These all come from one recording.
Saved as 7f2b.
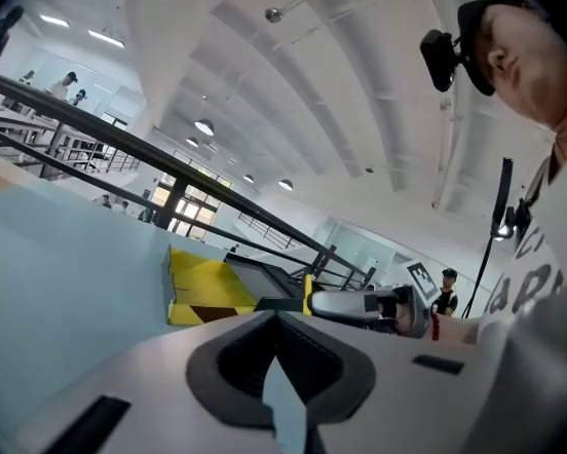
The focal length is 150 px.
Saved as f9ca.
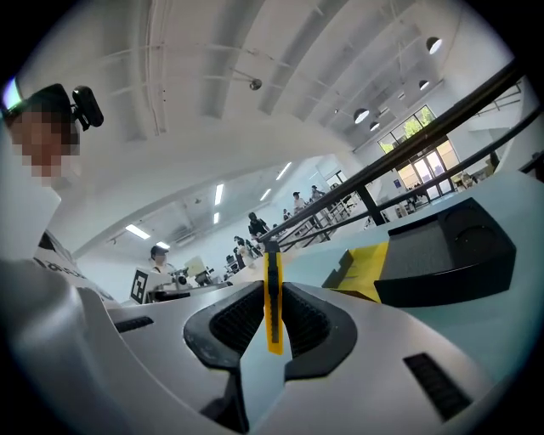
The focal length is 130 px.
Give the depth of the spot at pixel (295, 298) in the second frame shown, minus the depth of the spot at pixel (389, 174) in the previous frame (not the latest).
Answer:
-3.10 metres.
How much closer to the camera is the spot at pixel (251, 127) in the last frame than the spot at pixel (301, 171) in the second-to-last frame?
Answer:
2.54 metres.
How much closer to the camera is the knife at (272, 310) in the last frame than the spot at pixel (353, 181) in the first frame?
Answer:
4.18 metres.
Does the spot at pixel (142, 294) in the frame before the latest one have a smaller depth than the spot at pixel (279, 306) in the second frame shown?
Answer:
No.
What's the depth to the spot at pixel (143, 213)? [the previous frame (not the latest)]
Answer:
4.22 metres.
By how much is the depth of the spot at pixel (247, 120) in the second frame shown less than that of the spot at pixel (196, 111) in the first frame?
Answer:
1.09 metres.
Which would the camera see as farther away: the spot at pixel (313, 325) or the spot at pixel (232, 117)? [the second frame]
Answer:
The spot at pixel (232, 117).
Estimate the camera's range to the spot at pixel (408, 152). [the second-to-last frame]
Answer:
2.38 metres.
